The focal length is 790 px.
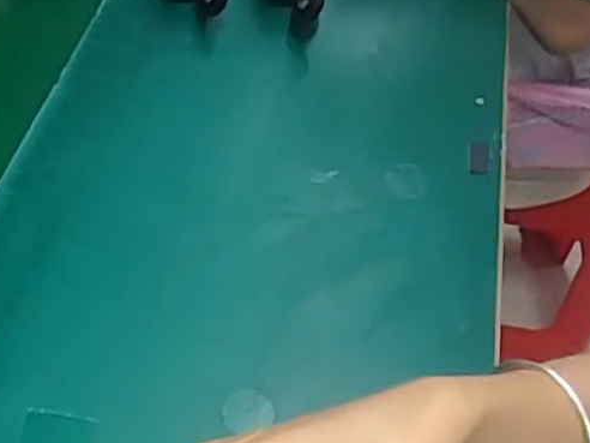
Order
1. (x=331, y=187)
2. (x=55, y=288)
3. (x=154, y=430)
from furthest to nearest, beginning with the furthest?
(x=331, y=187)
(x=55, y=288)
(x=154, y=430)

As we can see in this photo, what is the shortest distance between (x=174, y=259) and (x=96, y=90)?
0.180m

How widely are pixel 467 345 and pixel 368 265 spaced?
0.257 feet

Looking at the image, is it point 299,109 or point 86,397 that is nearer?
point 86,397

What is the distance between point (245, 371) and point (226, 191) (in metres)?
0.144

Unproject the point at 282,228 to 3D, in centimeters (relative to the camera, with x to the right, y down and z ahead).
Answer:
(-0.9, 0.5, 54.4)

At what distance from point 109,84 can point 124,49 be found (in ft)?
0.127

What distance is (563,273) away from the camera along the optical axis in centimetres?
147.8

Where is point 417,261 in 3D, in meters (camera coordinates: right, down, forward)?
(0.081, 0.026, 0.541)

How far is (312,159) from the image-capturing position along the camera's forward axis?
585 millimetres

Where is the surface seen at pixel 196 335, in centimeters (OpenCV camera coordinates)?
(-6.0, 6.9, 47.8)

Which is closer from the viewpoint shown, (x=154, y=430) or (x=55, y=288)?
(x=154, y=430)

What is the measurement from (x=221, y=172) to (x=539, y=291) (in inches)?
40.93

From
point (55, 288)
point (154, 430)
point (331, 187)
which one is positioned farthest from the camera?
point (331, 187)

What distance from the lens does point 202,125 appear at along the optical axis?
0.598 meters

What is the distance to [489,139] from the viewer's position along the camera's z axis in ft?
2.038

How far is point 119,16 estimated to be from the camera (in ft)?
2.212

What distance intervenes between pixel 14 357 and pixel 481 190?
340mm

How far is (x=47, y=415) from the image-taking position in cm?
43.9

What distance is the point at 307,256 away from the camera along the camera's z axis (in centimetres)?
52.9

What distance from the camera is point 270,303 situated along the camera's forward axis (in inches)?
19.63

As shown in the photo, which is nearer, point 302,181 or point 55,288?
point 55,288

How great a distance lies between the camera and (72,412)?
17.37 inches
